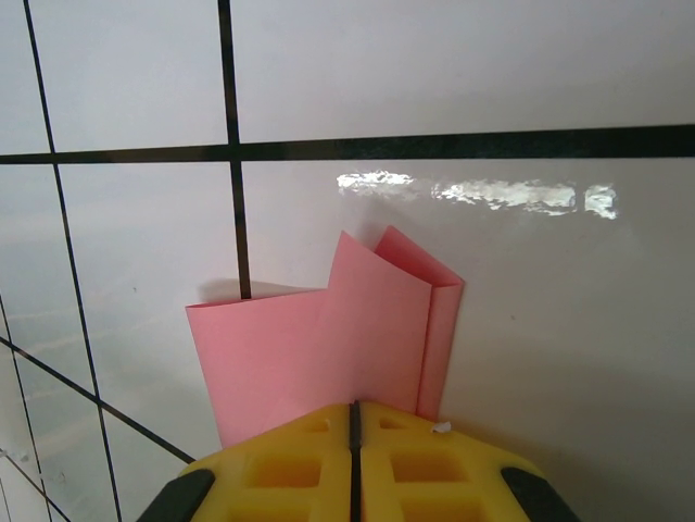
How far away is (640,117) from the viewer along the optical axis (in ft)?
0.179

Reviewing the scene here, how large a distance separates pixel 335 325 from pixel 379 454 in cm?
3.0

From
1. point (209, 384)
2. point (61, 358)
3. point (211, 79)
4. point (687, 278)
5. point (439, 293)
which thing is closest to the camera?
point (687, 278)

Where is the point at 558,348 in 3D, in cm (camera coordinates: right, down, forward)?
(3.3, 1.3, 6.7)

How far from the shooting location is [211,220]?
0.110 m

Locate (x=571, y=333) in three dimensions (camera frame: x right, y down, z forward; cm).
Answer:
(3.4, 1.0, 6.5)

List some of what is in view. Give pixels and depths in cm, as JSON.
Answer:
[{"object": "paper", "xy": [327, 348], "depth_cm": 9.2}]

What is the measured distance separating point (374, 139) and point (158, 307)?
0.093 metres

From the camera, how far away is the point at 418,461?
0.070m

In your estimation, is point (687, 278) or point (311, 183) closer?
point (687, 278)

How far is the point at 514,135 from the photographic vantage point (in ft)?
0.209

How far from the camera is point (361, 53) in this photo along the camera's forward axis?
7.5cm

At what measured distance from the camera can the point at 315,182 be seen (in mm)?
87

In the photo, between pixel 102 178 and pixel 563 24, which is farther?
pixel 102 178

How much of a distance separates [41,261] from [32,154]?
46 mm

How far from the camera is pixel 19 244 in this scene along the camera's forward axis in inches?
7.69

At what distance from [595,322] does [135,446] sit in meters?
0.172

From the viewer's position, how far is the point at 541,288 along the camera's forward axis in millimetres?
66
